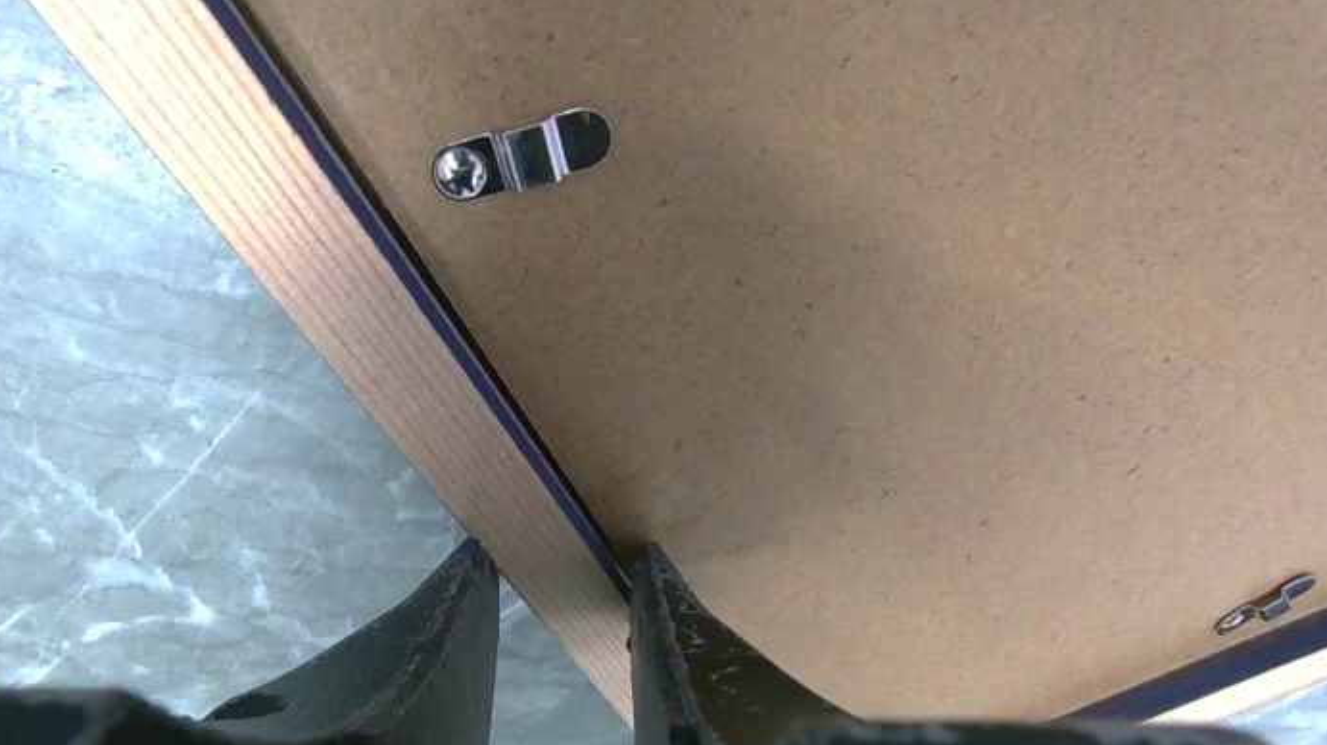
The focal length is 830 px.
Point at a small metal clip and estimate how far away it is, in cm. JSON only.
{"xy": [517, 160], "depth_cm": 11.3}
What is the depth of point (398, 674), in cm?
8.5
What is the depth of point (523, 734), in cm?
19.4
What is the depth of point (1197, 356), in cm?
15.9
